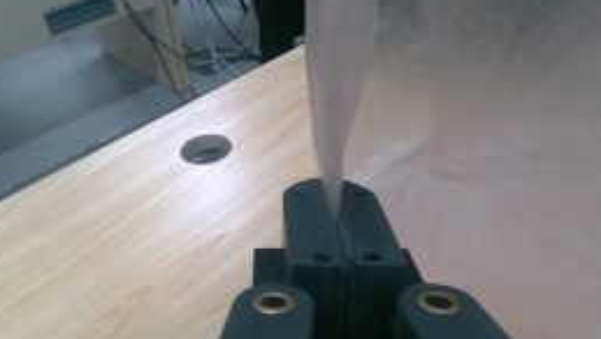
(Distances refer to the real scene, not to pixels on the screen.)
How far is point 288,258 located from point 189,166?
40.0cm

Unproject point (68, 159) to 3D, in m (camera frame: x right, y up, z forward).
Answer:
(-0.722, 0.032, 1.526)

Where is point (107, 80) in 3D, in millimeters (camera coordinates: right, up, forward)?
(-745, 344, 1918)

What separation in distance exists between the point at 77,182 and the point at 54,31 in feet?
3.806

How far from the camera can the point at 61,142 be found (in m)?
1.594

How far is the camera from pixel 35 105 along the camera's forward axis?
1.783 metres

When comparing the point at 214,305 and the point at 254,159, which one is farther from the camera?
the point at 254,159

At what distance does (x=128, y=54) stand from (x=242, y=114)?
157.1 cm

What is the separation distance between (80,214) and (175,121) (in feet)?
0.499

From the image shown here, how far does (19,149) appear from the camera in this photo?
157.1 cm

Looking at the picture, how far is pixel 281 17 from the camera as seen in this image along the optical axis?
4.948ft

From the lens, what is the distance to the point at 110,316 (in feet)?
1.094

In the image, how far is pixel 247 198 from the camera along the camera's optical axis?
42.5cm

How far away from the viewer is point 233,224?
1.317ft

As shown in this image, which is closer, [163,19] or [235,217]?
[235,217]

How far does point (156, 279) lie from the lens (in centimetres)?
35.8

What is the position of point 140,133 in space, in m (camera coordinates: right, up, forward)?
(-0.166, 0.037, 0.513)

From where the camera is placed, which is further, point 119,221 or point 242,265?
point 119,221

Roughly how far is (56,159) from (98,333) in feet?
4.476

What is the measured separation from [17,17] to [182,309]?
1313mm

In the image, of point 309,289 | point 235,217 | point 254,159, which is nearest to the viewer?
point 309,289

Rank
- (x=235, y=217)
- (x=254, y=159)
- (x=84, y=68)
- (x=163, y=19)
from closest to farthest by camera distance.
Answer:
(x=235, y=217) < (x=254, y=159) < (x=163, y=19) < (x=84, y=68)

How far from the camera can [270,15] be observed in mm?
1505
